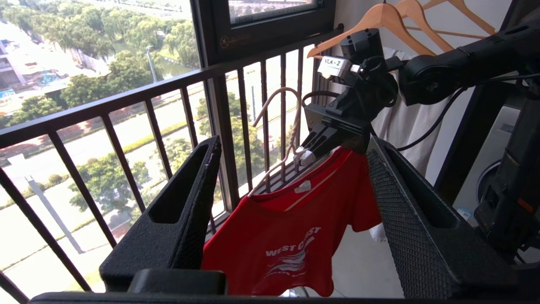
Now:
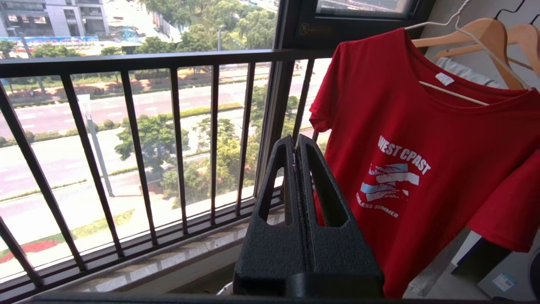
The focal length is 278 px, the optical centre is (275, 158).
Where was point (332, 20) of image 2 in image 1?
[248, 27]
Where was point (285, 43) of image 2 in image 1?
[210, 60]
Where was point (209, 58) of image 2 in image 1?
[137, 95]
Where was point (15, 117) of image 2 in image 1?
out of view
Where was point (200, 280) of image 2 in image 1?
out of view
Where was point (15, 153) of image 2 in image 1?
out of view
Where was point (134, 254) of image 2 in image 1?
out of view
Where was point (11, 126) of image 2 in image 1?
out of view
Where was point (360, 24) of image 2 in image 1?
[275, 24]
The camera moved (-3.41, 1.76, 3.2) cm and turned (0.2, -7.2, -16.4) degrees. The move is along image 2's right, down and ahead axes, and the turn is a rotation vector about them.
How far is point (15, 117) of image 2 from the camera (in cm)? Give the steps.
Match in image 1: out of view, so can't triangulate
Depth ≈ 64.5 cm
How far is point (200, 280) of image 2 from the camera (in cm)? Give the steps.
Match in image 1: out of view, so can't triangulate
Depth ≈ 127.6 cm
